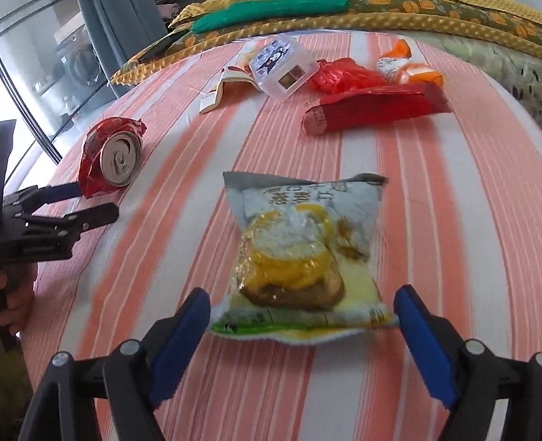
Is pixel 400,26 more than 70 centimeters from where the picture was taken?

No

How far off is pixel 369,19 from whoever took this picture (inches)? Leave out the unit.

16.2

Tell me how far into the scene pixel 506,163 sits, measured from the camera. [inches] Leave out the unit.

6.1

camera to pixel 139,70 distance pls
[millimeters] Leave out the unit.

530

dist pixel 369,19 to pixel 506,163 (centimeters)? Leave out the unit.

44.7

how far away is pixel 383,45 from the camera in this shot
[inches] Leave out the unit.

12.7

